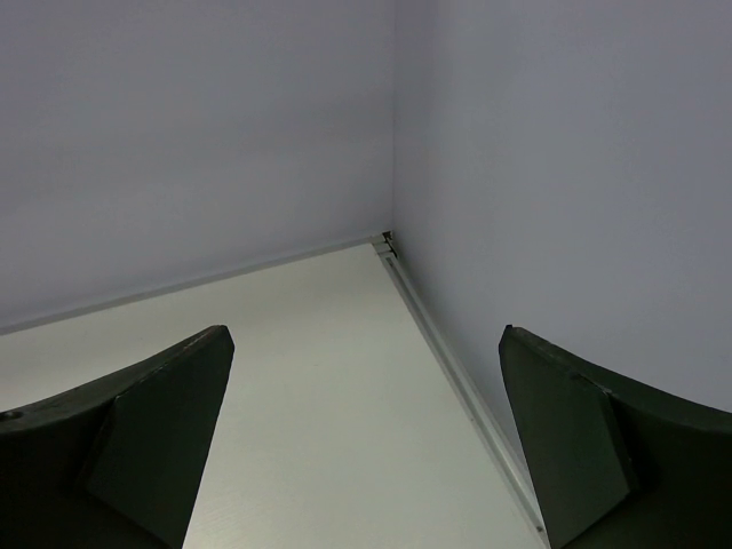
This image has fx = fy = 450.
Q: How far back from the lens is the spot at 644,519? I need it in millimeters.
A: 72 mm
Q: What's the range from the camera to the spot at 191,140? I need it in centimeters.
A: 68 cm
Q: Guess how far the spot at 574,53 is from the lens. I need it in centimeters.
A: 35 cm
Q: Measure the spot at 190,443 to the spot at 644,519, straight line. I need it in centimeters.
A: 10 cm
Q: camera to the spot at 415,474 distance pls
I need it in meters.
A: 0.57 m
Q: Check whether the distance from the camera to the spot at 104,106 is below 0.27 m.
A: No
